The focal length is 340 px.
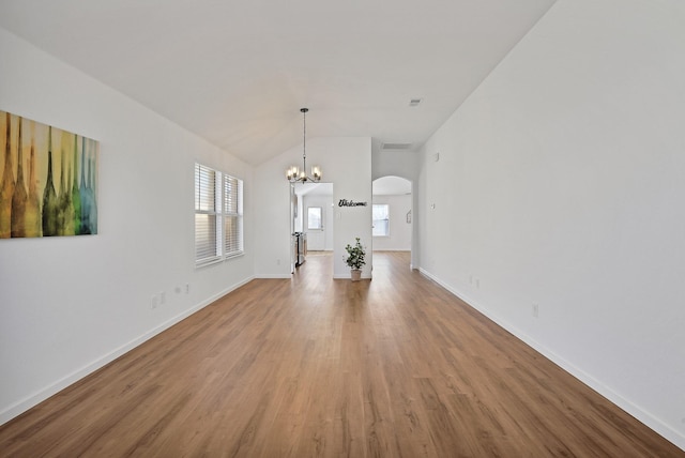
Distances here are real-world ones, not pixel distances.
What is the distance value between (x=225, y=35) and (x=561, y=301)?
12.3ft

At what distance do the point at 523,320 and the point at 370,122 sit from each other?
434 centimetres

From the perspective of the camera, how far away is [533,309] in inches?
131

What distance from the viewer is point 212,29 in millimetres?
2900

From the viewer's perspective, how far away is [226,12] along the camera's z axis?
2746 mm

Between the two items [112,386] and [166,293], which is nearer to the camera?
[112,386]

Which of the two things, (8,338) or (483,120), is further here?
(483,120)

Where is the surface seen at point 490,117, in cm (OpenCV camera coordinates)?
(191, -144, 436)

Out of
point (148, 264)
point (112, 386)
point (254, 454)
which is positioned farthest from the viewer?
point (148, 264)

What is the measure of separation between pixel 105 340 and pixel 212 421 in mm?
1548

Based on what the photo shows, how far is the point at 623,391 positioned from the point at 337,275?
18.8ft

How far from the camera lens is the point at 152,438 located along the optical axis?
1.96 metres

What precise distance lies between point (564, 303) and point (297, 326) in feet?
9.04

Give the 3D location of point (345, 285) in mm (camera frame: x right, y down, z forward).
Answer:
(54, 1133, 6809)

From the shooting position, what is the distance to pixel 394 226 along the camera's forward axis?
14625 millimetres

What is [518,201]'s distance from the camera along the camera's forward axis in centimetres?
363

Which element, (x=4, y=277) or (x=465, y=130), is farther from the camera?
(x=465, y=130)

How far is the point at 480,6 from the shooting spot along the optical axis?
2906mm

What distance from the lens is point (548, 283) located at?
306 centimetres

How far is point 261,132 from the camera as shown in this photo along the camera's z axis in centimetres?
586

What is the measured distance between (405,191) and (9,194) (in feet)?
41.9

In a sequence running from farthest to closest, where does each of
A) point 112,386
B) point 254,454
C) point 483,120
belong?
1. point 483,120
2. point 112,386
3. point 254,454

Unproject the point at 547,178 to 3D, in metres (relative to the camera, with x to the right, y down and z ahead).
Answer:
(1.89, -0.47, 3.11)
